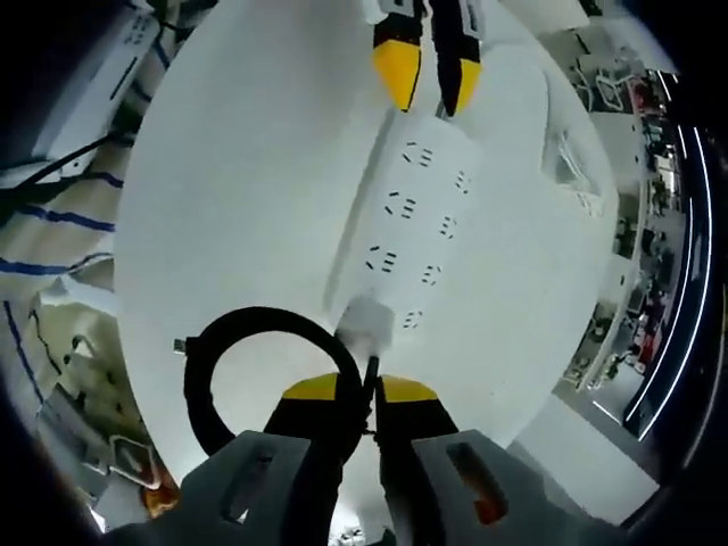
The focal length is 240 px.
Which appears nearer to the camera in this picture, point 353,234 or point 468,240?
point 353,234

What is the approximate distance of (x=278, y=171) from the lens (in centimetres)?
16.8

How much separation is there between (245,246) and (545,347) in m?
0.686

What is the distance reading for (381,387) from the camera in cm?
10.2

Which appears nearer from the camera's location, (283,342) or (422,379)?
(283,342)

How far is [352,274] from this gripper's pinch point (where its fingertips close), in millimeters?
104

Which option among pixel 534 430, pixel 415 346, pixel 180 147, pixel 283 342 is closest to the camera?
pixel 180 147

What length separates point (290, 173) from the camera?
173mm

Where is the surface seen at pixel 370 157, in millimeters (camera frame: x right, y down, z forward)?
(8, -100, 190)

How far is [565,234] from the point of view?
0.350 m

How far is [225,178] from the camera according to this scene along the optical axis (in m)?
0.155

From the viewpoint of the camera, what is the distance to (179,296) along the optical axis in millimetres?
167

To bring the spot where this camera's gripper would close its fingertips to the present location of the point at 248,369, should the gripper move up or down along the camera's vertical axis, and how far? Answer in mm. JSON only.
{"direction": "down", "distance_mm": 41}

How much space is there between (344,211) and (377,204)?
29mm

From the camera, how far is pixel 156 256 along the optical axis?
0.490 ft

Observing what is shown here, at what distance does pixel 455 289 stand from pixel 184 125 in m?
0.321

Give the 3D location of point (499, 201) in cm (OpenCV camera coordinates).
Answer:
(17.4, -9.0, 25.6)

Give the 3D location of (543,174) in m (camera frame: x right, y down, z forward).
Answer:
(0.286, -0.157, 0.275)

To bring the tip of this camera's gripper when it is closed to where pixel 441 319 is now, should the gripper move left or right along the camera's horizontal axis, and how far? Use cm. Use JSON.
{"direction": "right", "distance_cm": 8.7}

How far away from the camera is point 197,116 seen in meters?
0.127

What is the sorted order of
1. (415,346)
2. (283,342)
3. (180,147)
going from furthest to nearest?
(415,346) → (283,342) → (180,147)

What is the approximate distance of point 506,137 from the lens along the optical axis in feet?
0.761

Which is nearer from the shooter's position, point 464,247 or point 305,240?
point 305,240

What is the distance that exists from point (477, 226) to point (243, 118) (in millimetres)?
260

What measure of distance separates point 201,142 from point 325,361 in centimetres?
23.4

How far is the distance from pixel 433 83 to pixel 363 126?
0.102 m

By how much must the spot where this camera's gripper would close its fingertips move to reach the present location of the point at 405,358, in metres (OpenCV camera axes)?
(0.043, 0.048, 0.151)
